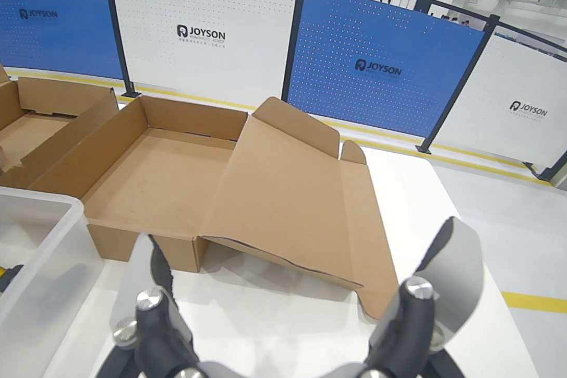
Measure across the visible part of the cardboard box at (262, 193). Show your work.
Physical size ≈ 48.1 cm
Endpoints: (69, 151), (380, 220)
Size in pixels = √((380 - 69)² + (220 - 151)²) = 319 px
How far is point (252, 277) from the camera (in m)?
0.316
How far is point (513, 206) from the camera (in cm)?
189.5
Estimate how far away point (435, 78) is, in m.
2.018
